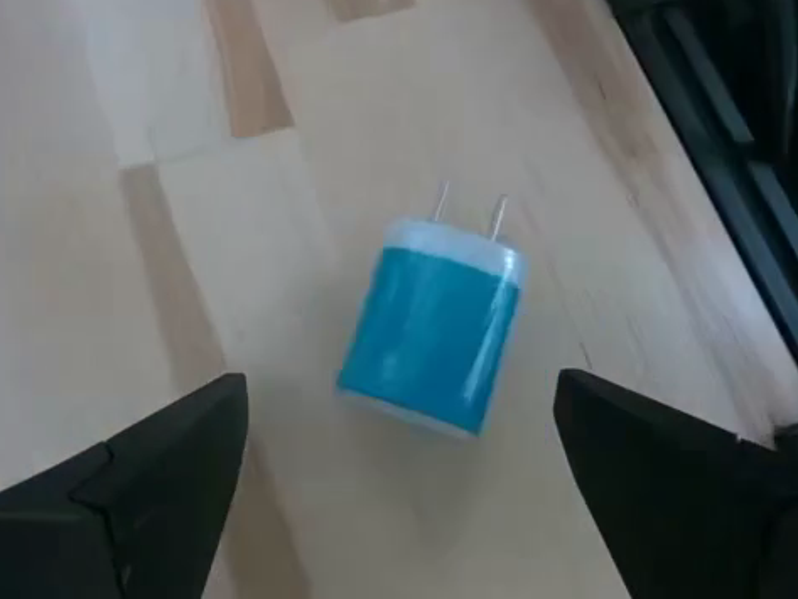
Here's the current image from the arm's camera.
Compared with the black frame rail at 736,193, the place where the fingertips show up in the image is lower.
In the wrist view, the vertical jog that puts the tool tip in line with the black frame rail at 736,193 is 1.3 inches up.
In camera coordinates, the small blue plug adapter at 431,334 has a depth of 3.9 inches.
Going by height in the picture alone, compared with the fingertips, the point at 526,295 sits higher.
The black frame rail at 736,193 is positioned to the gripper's right.
